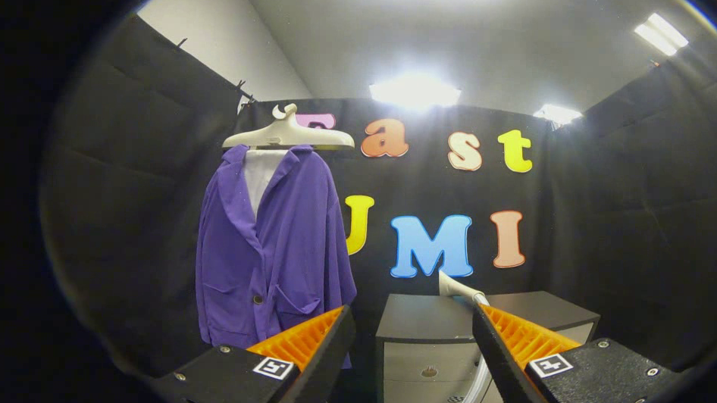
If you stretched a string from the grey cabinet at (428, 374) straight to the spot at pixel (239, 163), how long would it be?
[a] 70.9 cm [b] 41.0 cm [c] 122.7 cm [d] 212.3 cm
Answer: [a]
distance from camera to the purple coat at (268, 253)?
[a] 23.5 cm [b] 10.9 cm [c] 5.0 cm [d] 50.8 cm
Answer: [d]
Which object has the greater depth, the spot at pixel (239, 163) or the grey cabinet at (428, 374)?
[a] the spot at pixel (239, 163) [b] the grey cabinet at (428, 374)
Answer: [a]
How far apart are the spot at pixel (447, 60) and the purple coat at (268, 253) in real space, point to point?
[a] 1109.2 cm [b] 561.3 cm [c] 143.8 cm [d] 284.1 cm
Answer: [d]
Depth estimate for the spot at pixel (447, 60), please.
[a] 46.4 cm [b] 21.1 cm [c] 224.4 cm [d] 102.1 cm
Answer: [c]
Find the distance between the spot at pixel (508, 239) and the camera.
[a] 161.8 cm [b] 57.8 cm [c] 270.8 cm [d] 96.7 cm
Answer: [d]
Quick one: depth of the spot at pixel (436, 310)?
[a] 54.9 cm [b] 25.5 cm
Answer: [a]
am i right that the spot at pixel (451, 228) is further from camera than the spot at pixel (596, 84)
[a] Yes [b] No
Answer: [b]
